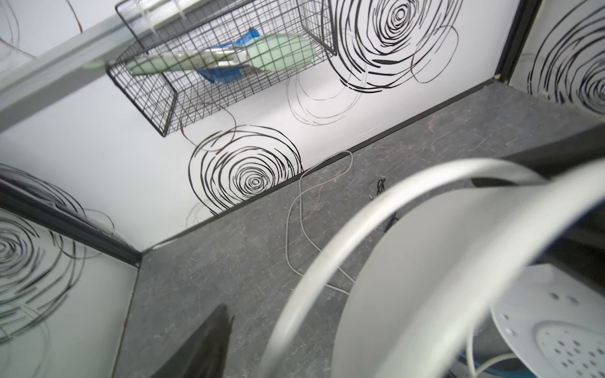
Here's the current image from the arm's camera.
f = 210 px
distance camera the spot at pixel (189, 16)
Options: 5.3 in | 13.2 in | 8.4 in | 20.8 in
13.2 in

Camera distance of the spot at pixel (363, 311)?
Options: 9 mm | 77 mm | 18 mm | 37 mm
77 mm

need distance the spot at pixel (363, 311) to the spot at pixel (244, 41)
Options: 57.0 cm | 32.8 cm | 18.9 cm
32.8 cm

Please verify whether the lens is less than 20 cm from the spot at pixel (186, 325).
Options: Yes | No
No

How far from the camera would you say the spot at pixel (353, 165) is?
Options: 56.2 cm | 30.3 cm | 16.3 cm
56.2 cm

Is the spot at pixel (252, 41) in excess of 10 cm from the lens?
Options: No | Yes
Yes

